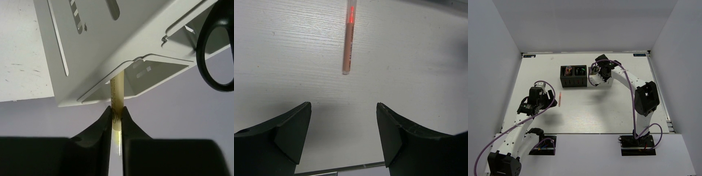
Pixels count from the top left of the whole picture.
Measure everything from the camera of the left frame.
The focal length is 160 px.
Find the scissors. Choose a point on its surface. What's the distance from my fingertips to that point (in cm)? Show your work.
Where the fingertips would meet: pixel (117, 109), depth ≈ 14.9 cm
Scissors: pixel (201, 56), depth ≈ 10.6 cm
Forward = object depth - fingertip depth = 10.6 - 14.9 = -4.3 cm
Right of the fingertips ≈ 5.9 cm
Down from the fingertips ≈ -4.0 cm
Total distance = sqrt(forward^2 + right^2 + down^2) = sqrt((-4.3)^2 + 5.9^2 + (-4.0)^2) = 8.3 cm
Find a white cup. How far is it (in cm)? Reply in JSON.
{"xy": [87, 40], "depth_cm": 10.0}
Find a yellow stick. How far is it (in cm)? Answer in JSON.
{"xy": [117, 93], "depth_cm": 12.6}
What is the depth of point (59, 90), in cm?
13.2
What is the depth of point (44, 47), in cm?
14.9
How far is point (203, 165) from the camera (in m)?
0.030
